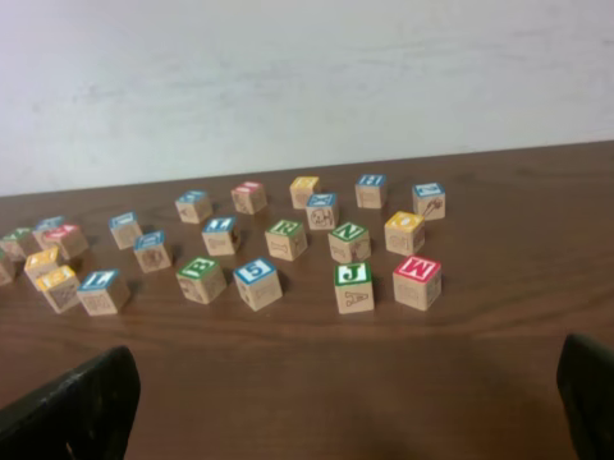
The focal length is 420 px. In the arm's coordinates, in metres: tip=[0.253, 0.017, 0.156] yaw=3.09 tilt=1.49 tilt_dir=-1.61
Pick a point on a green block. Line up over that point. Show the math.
Green block: pixel (352, 274)
Going straight down, the gripper lands: below the picture
Error right in the picture ≈ -0.007 m
Error up in the picture ≈ 0.213 m
Picture right, in the arm's axes = (cos(yaw), sin(yaw)) = (cos(3.09), sin(3.09)) = (-0.999, 0.052)
Picture up, in the arm's axes = (-sin(yaw), cos(yaw)) = (-0.052, -0.999)
Move = error right × picture right + error up × picture up = -0.007 × (-0.999, 0.052) + 0.213 × (-0.052, -0.999) = (-0.004, -0.213) m
Goal = tip + move = (0.253, 0.017) + (-0.004, -0.213) = (0.249, -0.196) m
Length of the move = √((-0.004)² + (-0.213)²) = 0.213 m
Lined up to begin with (within 0.02 m)? 0.213 ≥ 0.02, so no
